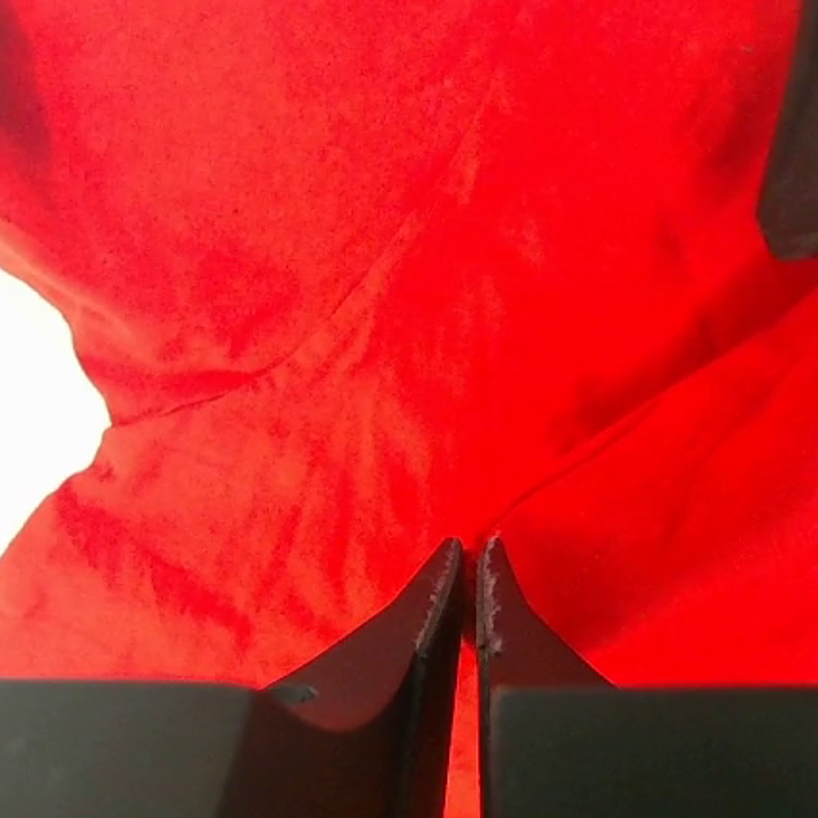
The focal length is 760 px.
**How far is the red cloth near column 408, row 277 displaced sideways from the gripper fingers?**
0.8 in left

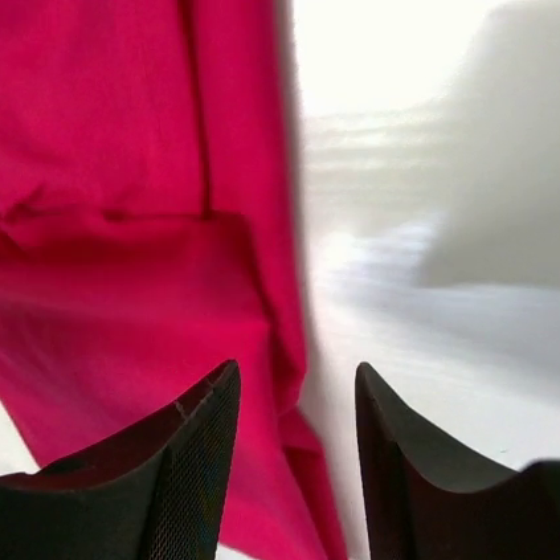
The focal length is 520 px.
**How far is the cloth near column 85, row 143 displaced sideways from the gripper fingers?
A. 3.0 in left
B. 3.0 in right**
A. 3.0 in left

